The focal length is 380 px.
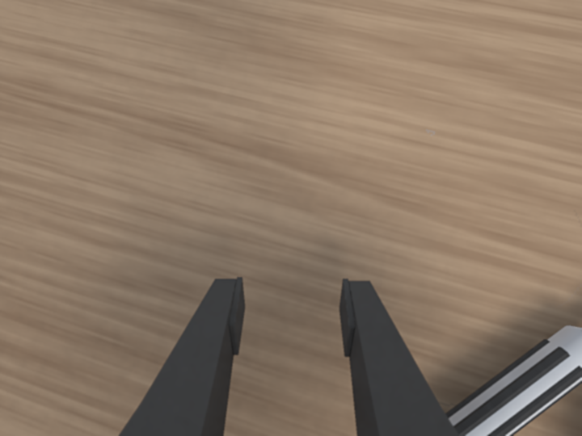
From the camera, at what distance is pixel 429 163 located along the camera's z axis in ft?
0.400

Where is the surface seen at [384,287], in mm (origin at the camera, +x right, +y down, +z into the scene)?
(28, 21, 115)

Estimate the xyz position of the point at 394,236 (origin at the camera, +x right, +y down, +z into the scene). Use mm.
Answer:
(32, 6, 118)

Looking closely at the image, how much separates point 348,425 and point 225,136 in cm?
9.8

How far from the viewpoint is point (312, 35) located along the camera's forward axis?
135 mm

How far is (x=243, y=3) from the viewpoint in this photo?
0.460 ft

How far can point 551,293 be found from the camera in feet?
0.364

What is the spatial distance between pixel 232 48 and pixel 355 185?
0.067 m

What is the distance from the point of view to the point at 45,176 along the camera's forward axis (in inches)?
5.22

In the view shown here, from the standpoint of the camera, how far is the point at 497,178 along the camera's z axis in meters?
0.119

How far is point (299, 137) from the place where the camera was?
0.419ft

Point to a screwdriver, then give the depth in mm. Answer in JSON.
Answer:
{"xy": [523, 388], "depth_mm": 96}

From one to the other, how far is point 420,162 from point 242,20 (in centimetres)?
8.2

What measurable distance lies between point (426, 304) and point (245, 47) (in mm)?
107

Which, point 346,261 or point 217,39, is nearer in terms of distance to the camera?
point 346,261

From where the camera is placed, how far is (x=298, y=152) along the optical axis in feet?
0.415

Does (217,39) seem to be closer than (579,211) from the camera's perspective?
No
